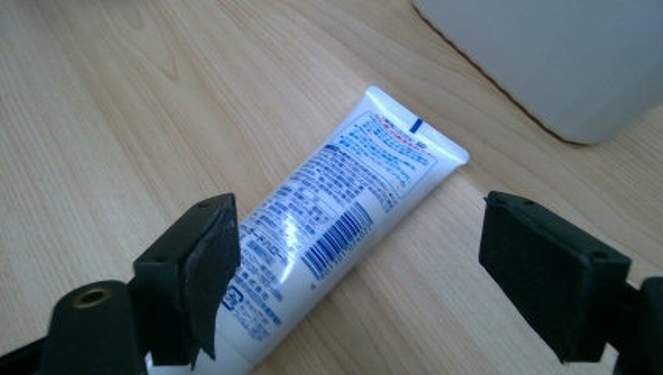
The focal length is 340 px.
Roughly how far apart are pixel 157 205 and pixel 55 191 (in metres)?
0.05

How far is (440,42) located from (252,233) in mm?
163

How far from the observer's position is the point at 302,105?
0.18m

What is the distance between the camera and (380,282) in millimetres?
147

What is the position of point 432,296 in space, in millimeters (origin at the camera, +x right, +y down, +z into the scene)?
(43, 47, 145)

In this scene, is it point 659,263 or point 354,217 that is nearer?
point 354,217

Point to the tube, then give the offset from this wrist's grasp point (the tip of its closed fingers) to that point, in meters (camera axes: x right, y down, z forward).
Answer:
[329, 217], offset (-0.009, 0.005, 0.014)

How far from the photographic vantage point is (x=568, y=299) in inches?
2.59

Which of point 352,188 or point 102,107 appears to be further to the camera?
point 102,107

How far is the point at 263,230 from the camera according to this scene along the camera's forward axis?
121 millimetres

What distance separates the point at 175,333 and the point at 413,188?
0.356 feet

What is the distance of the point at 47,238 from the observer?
0.15m

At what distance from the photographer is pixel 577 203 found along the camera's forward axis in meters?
0.16

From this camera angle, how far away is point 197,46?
0.20 m

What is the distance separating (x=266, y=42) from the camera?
202 mm

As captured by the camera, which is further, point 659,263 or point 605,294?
point 659,263

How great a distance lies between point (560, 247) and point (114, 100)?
0.21 m

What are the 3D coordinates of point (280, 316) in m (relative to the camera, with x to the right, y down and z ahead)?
(-0.017, 0.043, 0.113)
